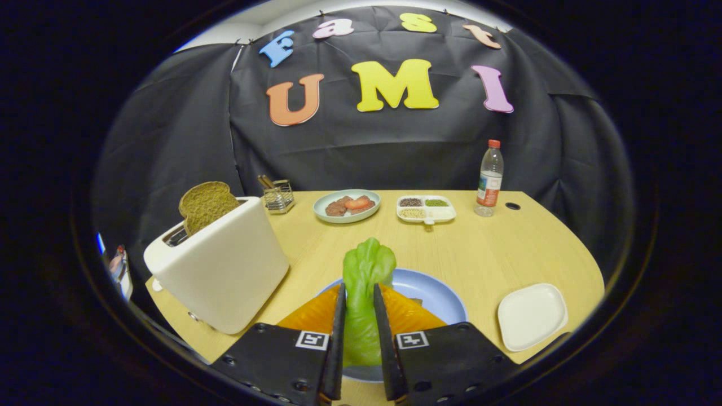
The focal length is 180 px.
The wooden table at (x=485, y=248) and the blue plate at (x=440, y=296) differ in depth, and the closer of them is the blue plate.
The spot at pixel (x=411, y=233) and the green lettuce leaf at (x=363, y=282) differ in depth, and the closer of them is the green lettuce leaf at (x=363, y=282).
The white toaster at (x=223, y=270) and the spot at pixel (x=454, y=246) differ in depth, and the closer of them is the white toaster at (x=223, y=270).
